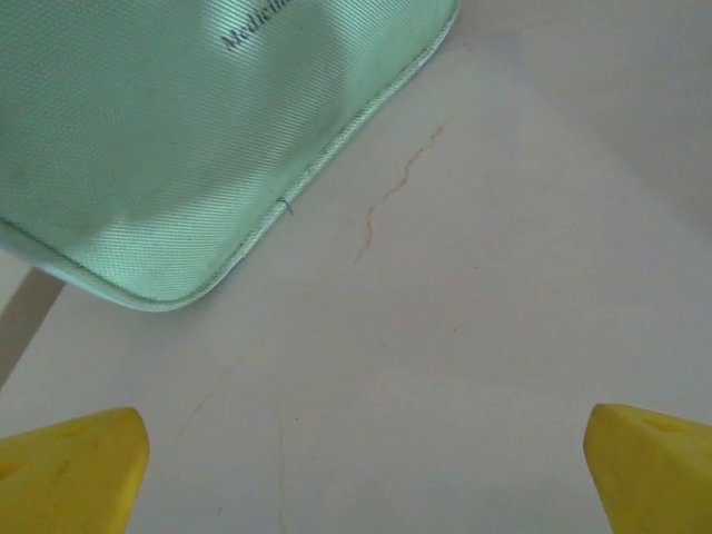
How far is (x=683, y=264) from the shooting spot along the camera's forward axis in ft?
0.551

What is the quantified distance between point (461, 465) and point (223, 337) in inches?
4.89

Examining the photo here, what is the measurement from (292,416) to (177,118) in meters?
0.131

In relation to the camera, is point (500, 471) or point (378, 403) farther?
point (378, 403)

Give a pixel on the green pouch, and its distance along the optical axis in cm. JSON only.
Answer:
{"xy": [167, 134], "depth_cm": 17.3}

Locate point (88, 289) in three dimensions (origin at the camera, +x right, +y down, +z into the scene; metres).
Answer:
(-0.108, 0.009, 0.174)

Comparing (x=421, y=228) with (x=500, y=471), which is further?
(x=421, y=228)

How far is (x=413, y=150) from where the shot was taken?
239 mm

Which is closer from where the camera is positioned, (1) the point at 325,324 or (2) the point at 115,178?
(2) the point at 115,178

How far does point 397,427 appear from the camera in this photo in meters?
0.171

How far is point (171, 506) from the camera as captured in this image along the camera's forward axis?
181 millimetres

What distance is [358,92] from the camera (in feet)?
0.806

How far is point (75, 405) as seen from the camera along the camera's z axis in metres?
0.221

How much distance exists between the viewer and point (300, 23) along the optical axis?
19.8cm

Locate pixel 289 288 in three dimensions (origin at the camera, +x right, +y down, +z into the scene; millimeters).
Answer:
(-33, 11, 218)

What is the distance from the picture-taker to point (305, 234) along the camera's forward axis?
232 millimetres

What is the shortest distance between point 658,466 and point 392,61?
0.783 ft

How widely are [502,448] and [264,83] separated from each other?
180mm
